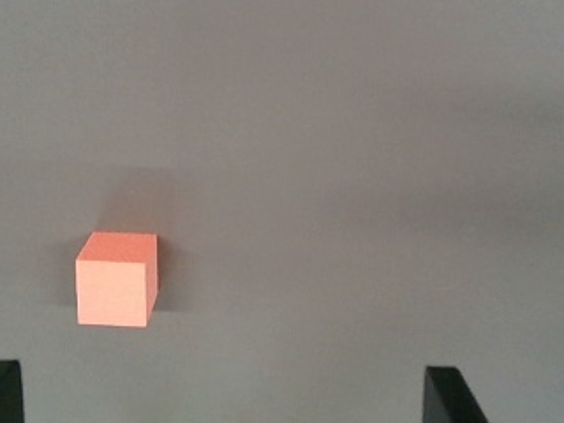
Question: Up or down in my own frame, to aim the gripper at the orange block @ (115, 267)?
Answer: You'd move down.

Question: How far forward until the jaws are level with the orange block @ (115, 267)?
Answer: 16.3 inches or so.

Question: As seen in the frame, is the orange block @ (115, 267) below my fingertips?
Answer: No.

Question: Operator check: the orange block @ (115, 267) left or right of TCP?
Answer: I'm going with left.

